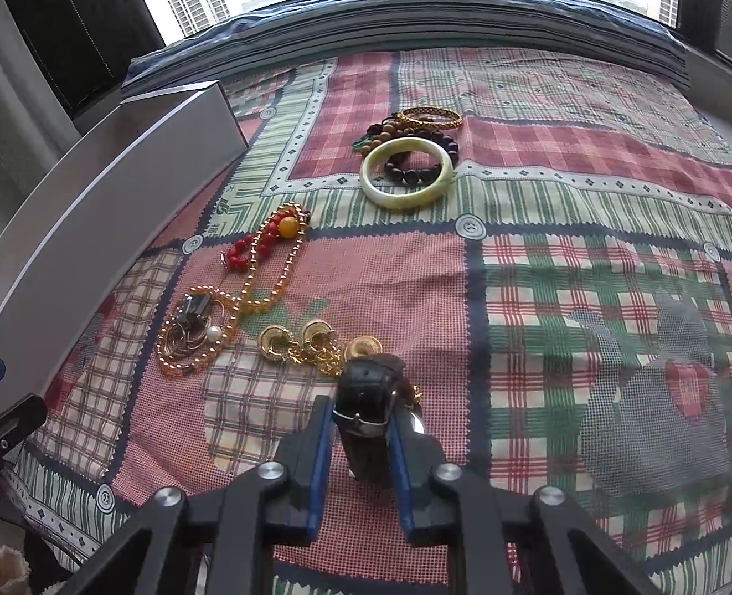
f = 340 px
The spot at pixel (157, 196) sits 295 mm from the camera.
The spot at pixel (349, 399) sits 110 mm from the camera.
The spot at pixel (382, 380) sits 109 mm from the camera.
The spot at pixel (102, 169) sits 432 mm from the camera.
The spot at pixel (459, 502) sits 61 mm from the camera.
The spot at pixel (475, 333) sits 194 mm from the camera.
